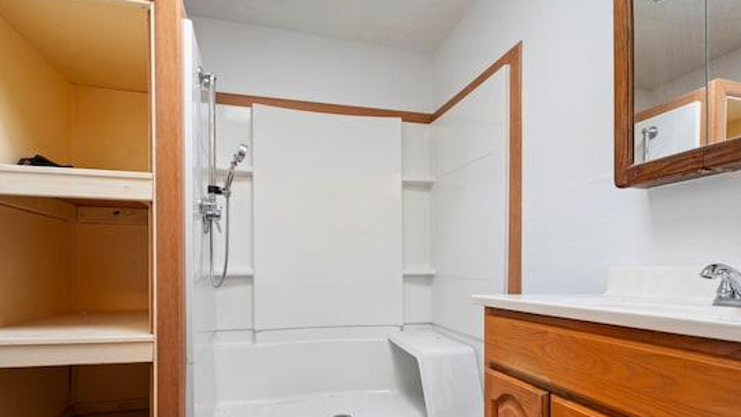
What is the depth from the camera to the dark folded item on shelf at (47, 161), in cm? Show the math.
Edges: (16, 162), (71, 165)
Real span parallel to the image plane ~ 22.0 cm
Span in pixels = sqrt((71 - 16)**2 + (165 - 162)**2) = 55 px
Focal length ~ 390 px
Distance = focal length * real span / span in pixels = 390 * 22.0 / 55 = 156.0 cm
